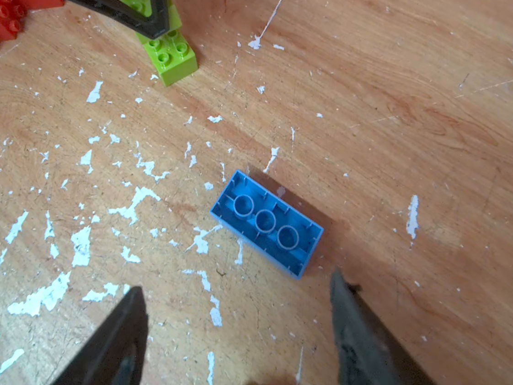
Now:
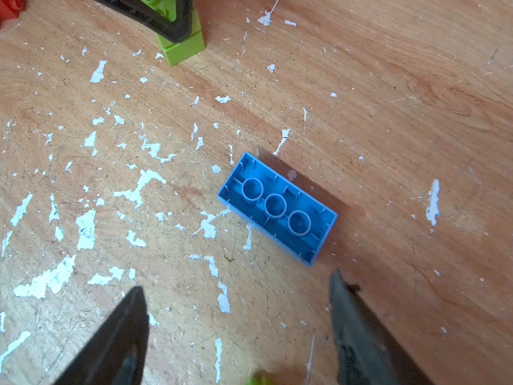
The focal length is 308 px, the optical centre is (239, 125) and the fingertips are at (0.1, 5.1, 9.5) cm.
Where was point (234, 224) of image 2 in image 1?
[226, 239]
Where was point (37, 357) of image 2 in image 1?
[31, 375]
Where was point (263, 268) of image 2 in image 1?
[253, 282]
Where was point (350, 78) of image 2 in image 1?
[335, 99]
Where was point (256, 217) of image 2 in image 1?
[247, 232]
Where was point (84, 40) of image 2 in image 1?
[81, 61]
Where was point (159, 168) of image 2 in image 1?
[154, 185]
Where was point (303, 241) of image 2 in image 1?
[292, 255]
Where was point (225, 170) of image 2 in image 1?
[217, 187]
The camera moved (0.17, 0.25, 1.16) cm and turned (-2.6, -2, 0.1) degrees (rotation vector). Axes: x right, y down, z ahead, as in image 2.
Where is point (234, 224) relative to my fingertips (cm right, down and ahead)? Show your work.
In image 1: (226, 239)
Lens distortion: small
With the camera's turn undone = (226, 239) rotated by (2.6, 2, -0.1) degrees = (237, 223)
Parallax in x = 237 − 234 = 3 px, too small to triangulate
Depth ≈ 19.8 cm
Right of the camera ≈ -0.3 cm
Down from the camera ≈ 5.9 cm
From the fingertips = (right, down, depth) − fingertips = (-0.3, 5.9, 19.8) − (0.1, 5.1, 9.5) = (-0.4, 0.8, 10.3) cm
Between the fingers? no
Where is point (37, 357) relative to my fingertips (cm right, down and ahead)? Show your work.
In image 1: (31, 375)
Lens distortion: small
With the camera's turn undone = (31, 375) rotated by (2.6, 2, -0.1) degrees = (53, 348)
Parallax in x = 53 − 37 = 16 px
Pixels from centre = 53 − 239 = -186 px
Depth = (focal length × move right − pixels from centre × move ahead) ÷ parallax = (308 × 0.17 − (-186) × 1.16) ÷ 16 = (52.36 − (-215.76)) ÷ 16 = 268.12 ÷ 16 = 16.8 cm
Right of the camera ≈ -11.0 cm
Down from the camera ≈ 11.8 cm
From the fingertips = (right, down, depth) − fingertips = (-11.0, 11.8, 16.8) − (0.1, 5.1, 9.5) = (-11.1, 6.7, 7.3) cm
Between the fingers? no
